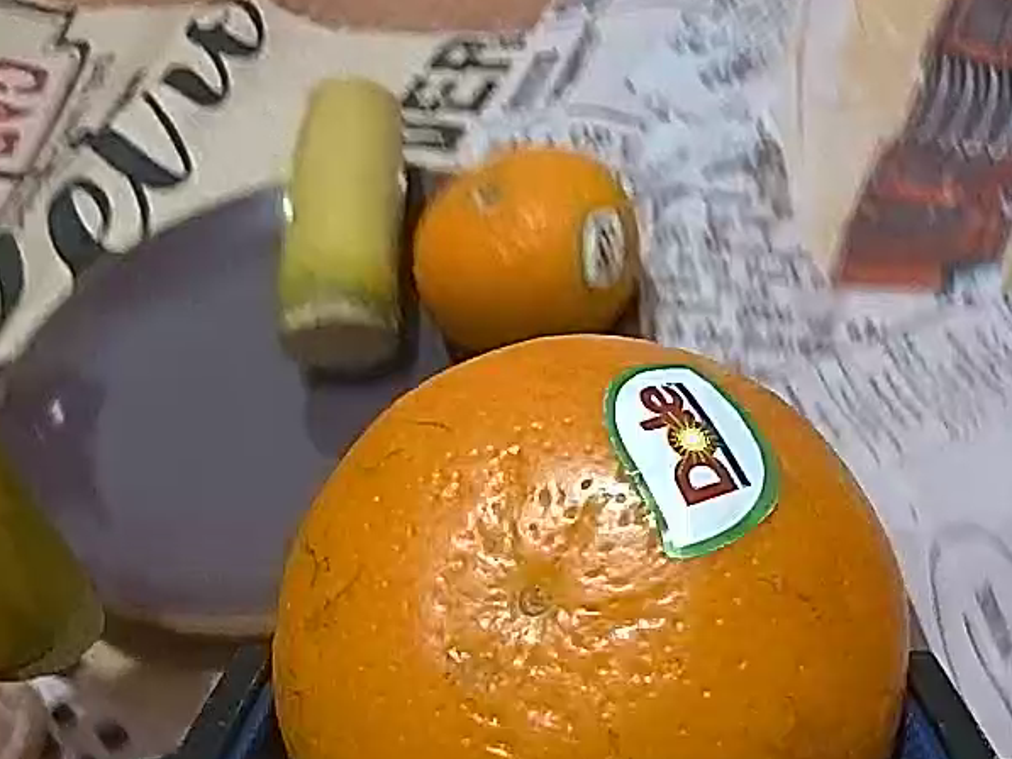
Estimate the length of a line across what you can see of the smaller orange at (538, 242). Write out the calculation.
Actual span ≈ 6.2 cm
Opposite edges: (413, 265), (639, 225)
Apparent span = √((639 − 413)² + (265 − 225)²) = 230 px
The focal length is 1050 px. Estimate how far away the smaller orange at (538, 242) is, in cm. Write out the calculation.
Distance from the camera = focal length × actual span ÷ apparent span = 1050 × 6.2 ÷ 230 = 28.3 cm
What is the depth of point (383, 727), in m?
0.09
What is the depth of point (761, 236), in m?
0.33
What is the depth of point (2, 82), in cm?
47.2
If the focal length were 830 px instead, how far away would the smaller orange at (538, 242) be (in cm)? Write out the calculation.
Distance from the camera = focal length × actual span ÷ apparent span = 830 × 6.2 ÷ 230 = 22.4 cm
